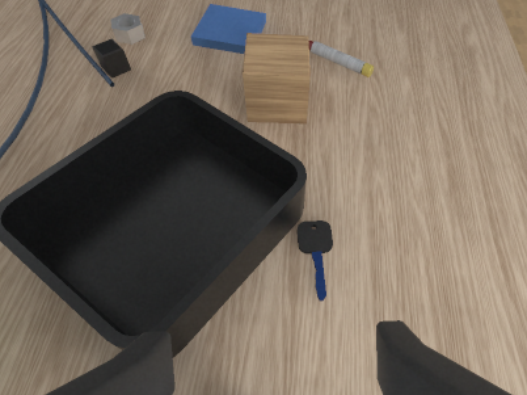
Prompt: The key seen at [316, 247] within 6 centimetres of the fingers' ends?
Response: No

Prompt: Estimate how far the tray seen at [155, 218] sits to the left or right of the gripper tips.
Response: 9.2 centimetres left

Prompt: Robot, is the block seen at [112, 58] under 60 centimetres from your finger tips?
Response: Yes

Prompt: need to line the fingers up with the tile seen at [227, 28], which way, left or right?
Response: Left

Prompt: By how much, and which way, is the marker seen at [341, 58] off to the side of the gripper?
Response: 4.7 centimetres right

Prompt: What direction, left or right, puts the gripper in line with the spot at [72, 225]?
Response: Left

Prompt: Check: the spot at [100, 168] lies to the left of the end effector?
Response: Yes

